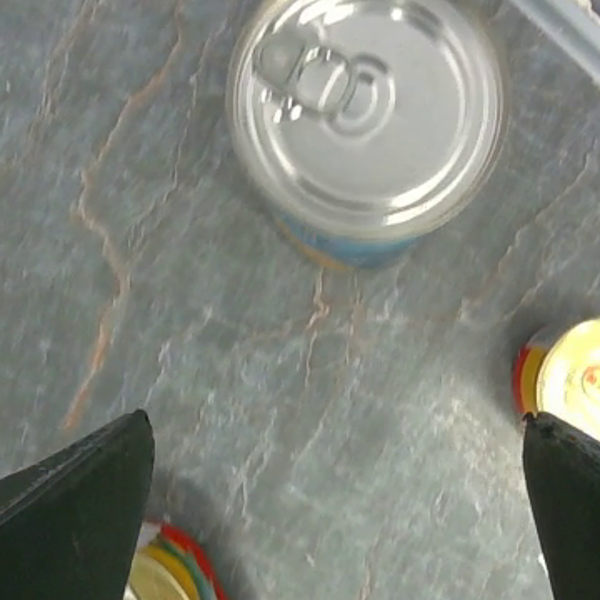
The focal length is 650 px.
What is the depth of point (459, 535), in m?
0.312
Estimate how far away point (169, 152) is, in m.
0.302
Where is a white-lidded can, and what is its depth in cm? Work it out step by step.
Location: (367, 77)
Edges: (255, 183), (481, 17)
Span in pixels = √((481 - 255)² + (183 - 17)²) = 280 px
Actual span ≈ 8.4 cm
Depth = focal length · actual span / span in pixels = 650 · 8.4 / 280 = 19.5 cm
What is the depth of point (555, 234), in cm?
30.6
